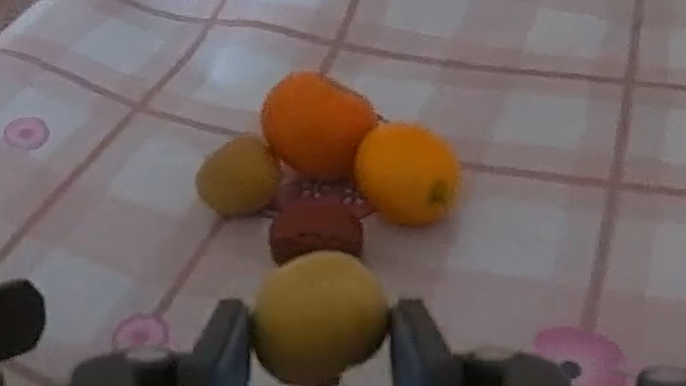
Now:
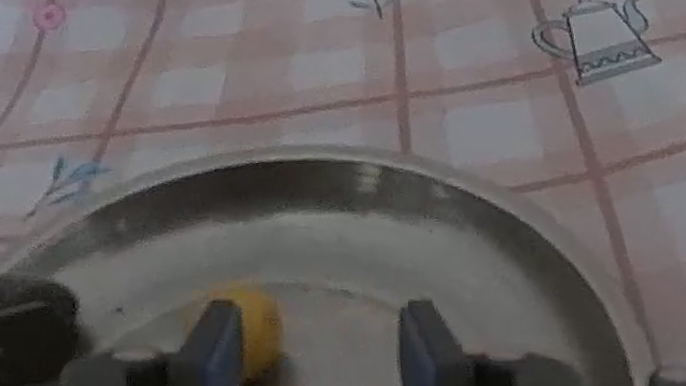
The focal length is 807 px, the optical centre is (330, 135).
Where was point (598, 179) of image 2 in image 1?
out of view
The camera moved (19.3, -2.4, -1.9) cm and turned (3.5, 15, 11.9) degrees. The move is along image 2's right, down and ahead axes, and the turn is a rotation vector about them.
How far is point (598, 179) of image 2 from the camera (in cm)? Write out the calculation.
In image 1: out of view, so can't triangulate
Estimated depth ≈ 25.6 cm
